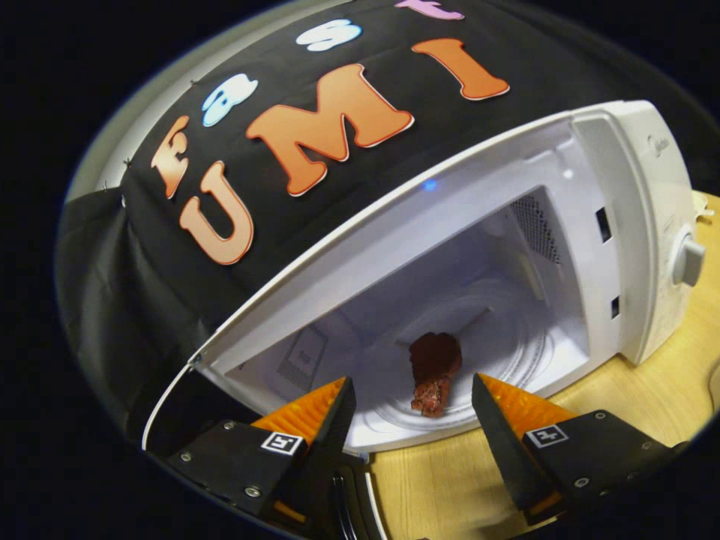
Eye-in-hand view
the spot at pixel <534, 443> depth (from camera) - 45 millimeters.
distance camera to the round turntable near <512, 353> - 192 millimeters.
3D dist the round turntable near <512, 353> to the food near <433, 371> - 84 millimeters.
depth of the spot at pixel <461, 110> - 408 millimeters.
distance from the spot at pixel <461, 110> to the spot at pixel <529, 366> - 579 millimeters.
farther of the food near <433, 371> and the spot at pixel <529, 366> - The food near <433, 371>.
